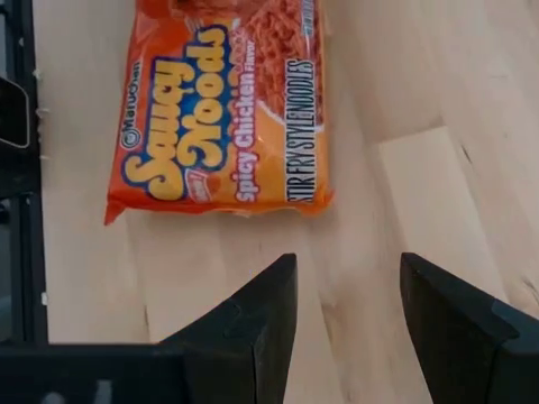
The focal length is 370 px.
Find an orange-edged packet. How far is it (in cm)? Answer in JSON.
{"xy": [222, 141], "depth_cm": 17.2}
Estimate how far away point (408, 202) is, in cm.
19.5
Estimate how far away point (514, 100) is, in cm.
20.4
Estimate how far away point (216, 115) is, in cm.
17.5
